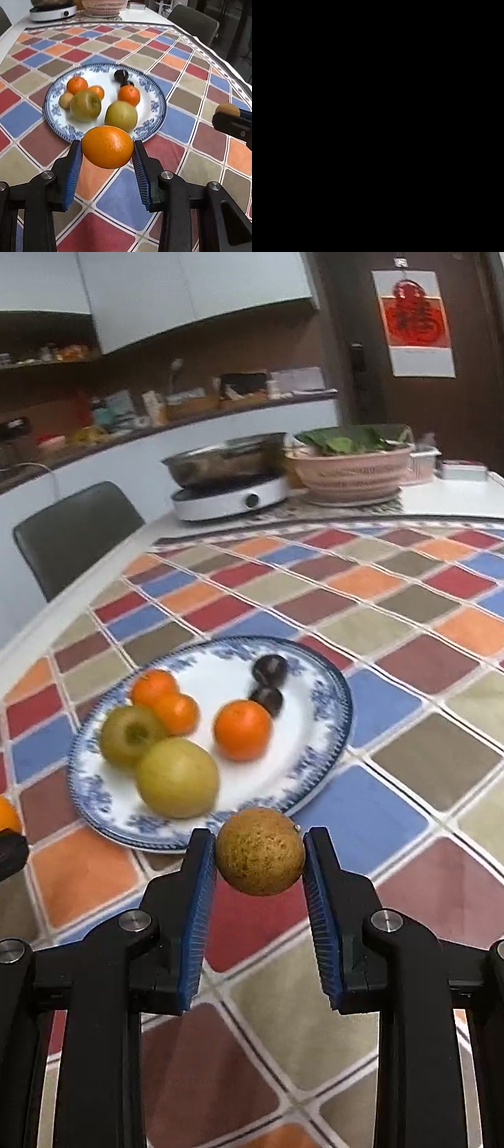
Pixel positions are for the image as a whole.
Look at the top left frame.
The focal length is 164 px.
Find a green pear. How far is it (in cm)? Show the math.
Pixel: (85, 105)
Opposite edges: (82, 90), (89, 121)
Size in the image = √((89 − 82)² + (121 − 90)²) = 32 px
True size ≈ 4.8 cm
Depth = focal length × true size / size in the image = 164 × 4.8 / 32 = 24.6 cm
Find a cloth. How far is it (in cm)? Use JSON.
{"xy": [183, 71], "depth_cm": 39.8}
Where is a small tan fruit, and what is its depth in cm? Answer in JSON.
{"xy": [65, 100], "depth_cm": 26.9}
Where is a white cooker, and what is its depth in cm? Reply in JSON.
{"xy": [53, 13], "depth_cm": 64.1}
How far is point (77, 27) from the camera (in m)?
0.609
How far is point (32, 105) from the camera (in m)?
0.289
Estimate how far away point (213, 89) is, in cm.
35.1
